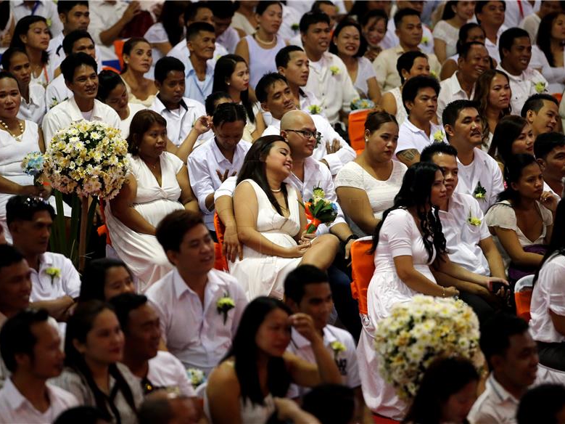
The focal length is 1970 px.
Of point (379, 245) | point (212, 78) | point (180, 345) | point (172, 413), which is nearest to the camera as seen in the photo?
point (172, 413)

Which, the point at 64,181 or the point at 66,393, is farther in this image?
the point at 64,181

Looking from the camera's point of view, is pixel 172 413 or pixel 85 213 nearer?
pixel 172 413

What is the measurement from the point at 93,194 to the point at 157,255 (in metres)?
0.52

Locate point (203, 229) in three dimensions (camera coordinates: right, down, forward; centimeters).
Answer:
(-34, 7, 848)

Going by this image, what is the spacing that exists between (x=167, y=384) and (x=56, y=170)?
3079 millimetres

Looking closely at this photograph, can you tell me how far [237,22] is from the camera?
60.0 feet

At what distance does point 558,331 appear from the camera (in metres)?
9.51

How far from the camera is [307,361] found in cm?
792

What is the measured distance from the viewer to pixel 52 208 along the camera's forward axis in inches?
376

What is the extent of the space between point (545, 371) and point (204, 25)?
252 inches

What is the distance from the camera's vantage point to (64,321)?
8868mm

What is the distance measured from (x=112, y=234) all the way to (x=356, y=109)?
458 centimetres

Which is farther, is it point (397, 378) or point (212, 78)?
point (212, 78)

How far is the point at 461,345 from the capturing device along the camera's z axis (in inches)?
310

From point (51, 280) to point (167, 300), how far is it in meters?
0.82

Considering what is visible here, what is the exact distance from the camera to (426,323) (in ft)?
25.7

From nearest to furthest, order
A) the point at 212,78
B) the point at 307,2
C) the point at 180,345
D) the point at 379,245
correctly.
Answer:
the point at 180,345 < the point at 379,245 < the point at 212,78 < the point at 307,2

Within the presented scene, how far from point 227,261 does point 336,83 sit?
18.4 ft

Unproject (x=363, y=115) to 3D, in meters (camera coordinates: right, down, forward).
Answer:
(0.59, -0.71, 14.42)

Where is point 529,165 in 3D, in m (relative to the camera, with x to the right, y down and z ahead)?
(1.43, -0.27, 11.42)

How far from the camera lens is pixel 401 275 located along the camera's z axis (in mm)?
9929

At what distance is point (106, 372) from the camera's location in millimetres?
7387
